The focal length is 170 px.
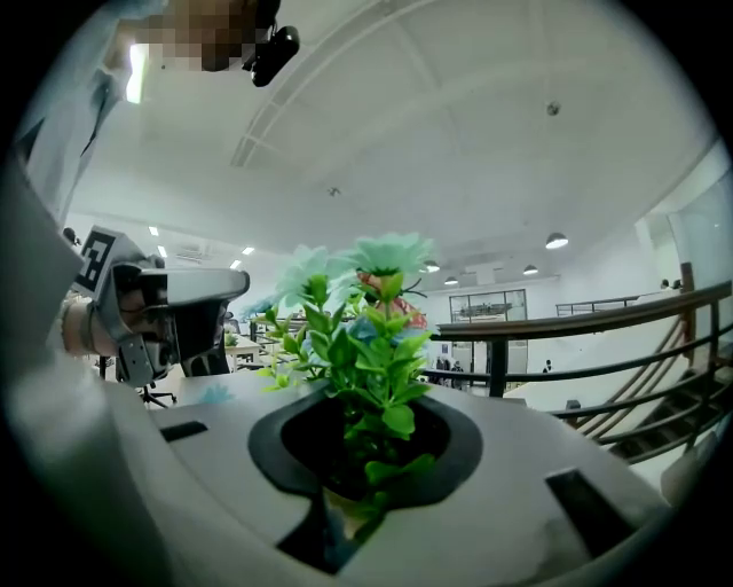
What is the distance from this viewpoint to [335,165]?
8.748 feet

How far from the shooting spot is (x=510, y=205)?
10.777 ft

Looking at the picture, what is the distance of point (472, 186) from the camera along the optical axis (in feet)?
9.881

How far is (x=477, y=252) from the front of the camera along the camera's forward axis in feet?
19.292

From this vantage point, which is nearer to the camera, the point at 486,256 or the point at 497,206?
the point at 497,206

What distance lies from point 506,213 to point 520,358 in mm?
6417

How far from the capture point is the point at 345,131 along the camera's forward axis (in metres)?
2.016

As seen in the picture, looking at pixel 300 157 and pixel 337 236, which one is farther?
pixel 337 236

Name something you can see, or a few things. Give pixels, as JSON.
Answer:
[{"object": "leafy stems", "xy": [368, 343]}]

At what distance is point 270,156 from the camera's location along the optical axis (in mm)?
2227

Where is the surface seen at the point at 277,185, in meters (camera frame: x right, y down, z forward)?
(-1.612, -1.927, 2.705)

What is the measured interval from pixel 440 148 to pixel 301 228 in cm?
297.8

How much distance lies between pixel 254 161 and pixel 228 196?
73.8 cm

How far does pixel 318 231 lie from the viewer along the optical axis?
361.0 centimetres

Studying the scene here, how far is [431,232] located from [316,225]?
3.370 metres

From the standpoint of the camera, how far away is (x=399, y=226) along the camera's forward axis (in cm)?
475.0

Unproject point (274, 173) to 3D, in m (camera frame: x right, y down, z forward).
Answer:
(-1.652, -2.108, 2.584)
